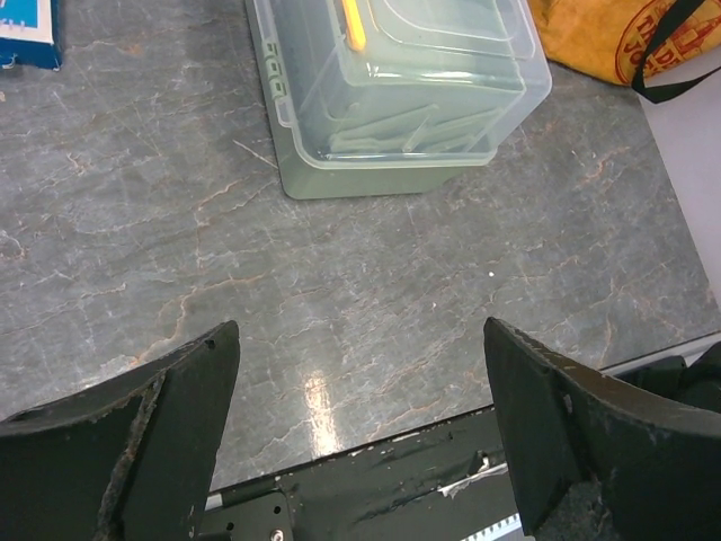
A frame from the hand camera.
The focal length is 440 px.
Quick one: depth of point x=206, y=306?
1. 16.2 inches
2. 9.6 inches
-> 1
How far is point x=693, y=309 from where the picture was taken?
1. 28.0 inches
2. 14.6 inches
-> 1
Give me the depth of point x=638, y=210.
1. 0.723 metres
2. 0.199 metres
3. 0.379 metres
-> 1
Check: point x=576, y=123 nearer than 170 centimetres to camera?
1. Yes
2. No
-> 1
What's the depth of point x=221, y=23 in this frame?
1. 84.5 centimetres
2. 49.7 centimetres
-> 2
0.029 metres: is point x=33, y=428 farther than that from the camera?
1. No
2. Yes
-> 2
